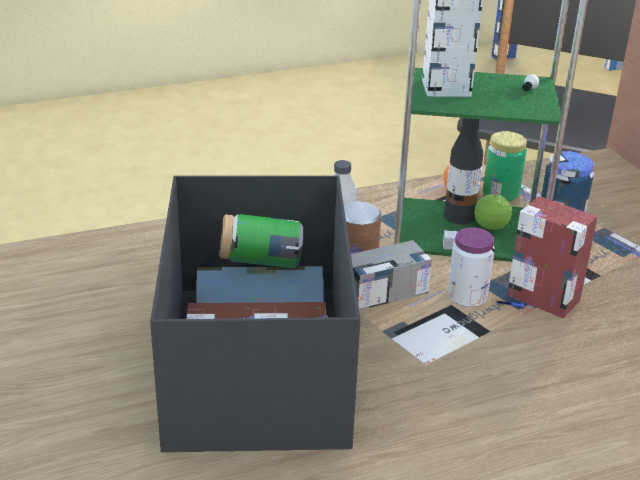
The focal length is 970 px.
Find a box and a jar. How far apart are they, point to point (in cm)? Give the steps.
Box: at (551, 256), depth ≈ 155.6 cm
Jar: at (471, 267), depth ≈ 156.5 cm
Difference across the image ≈ 12.8 cm
Depth difference = 156.5 − 155.6 = 0.9 cm
Straight-line distance = √(difference across the image² + depth difference²) = √(12.8² + 0.9²) = 12.8 cm
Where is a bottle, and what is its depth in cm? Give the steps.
Location: (464, 174)
Opposite edges: (449, 169), (480, 173)
Span in pixels = √((480 − 449)² + (173 − 169)²) = 31 px
Physical span ≈ 5.6 cm
Distance = focal length × physical span ÷ span in pixels = 970 × 5.6 ÷ 31 = 175.2 cm
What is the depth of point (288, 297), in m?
1.509
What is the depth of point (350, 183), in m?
1.683
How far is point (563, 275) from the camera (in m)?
1.557
